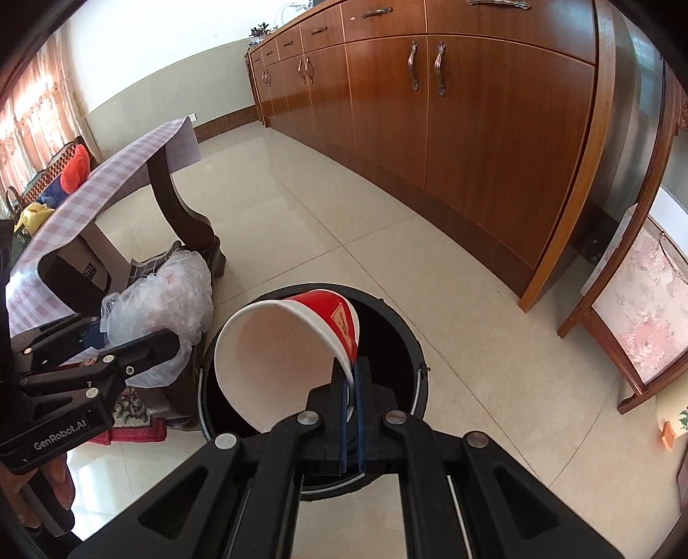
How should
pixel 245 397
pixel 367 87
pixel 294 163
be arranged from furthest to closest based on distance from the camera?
pixel 294 163, pixel 367 87, pixel 245 397

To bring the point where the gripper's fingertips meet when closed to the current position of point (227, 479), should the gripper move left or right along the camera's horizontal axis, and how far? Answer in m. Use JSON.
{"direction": "left", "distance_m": 0.032}

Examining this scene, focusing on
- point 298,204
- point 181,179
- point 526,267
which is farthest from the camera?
point 181,179

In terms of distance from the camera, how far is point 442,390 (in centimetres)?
45.6

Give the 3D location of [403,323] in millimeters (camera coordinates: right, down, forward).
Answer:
(61, 29, 277)

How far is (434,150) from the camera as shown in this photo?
573mm

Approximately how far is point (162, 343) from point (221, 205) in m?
1.069

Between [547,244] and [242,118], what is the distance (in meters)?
2.823

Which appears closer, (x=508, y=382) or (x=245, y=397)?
(x=245, y=397)

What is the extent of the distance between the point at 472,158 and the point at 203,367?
630 millimetres

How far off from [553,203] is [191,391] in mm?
732

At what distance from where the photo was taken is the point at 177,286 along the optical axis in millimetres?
133

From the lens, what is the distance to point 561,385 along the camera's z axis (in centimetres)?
40.8

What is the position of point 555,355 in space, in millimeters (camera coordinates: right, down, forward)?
(477, 134, 453)

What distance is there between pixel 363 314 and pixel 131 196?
89.00 inches

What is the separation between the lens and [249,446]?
6.8cm

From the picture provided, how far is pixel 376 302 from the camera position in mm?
297

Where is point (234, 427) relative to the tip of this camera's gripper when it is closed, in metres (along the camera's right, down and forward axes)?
(-0.139, 0.124, 0.146)

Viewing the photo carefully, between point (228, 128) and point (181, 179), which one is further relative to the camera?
point (228, 128)

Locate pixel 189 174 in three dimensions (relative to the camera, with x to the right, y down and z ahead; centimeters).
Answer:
(-104.6, -81.4, 139.6)

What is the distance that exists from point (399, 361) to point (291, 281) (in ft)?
1.459

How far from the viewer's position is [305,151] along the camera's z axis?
128.4cm

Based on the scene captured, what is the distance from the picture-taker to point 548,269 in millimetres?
428

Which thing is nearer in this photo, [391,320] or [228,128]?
[391,320]

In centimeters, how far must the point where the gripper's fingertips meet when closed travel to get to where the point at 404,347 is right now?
15.0

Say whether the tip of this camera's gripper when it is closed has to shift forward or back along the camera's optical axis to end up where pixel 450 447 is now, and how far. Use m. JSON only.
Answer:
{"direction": "back", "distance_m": 0.062}

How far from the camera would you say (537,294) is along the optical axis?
1.582ft
